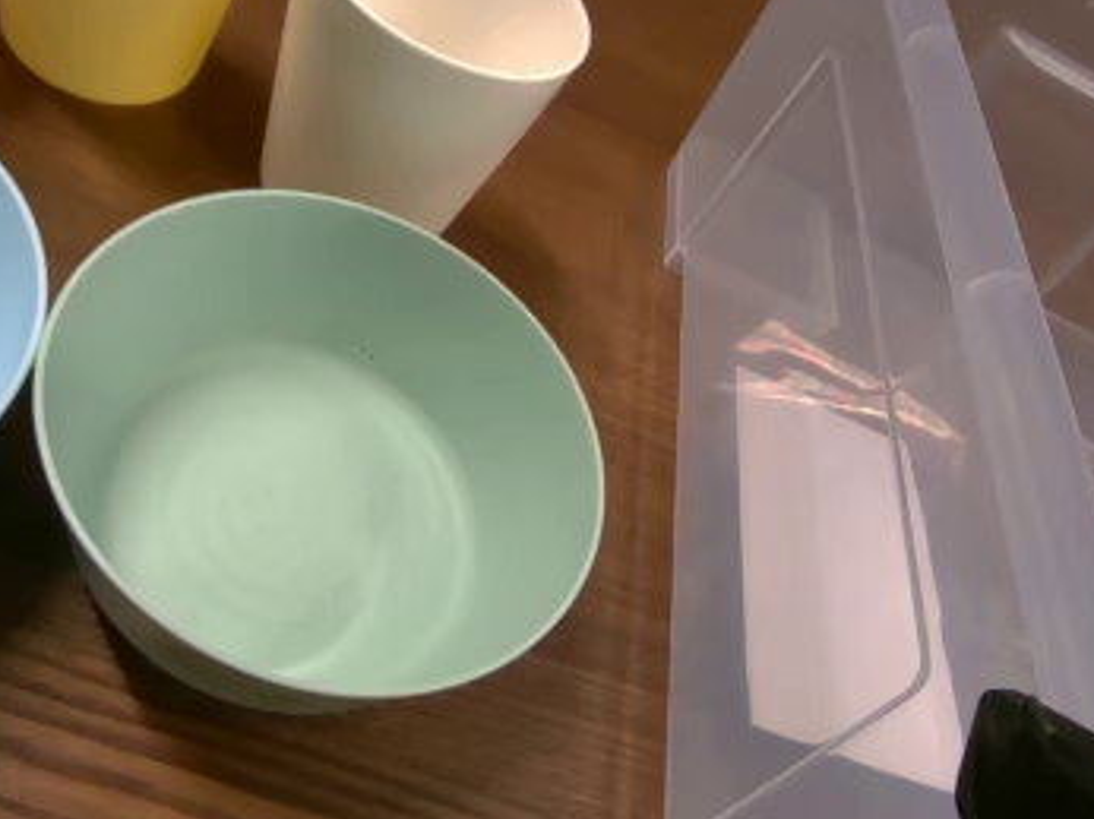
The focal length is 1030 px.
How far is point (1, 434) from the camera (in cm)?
22.3
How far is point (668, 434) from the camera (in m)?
0.307
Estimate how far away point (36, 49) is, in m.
0.280
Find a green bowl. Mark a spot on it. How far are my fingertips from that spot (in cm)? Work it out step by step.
Where the fingertips would meet: pixel (471, 743), depth ≈ 9.5 cm
Green bowl: pixel (317, 453), depth ≈ 25.0 cm
Forward = object depth - fingertip depth = 25.0 - 9.5 = 15.5 cm
Right of the fingertips ≈ -3.9 cm
Down from the fingertips ≈ -1.6 cm
Straight-line distance = √(forward² + right² + down²) = √(15.5² + (-3.9)² + (-1.6)²) = 16.1 cm
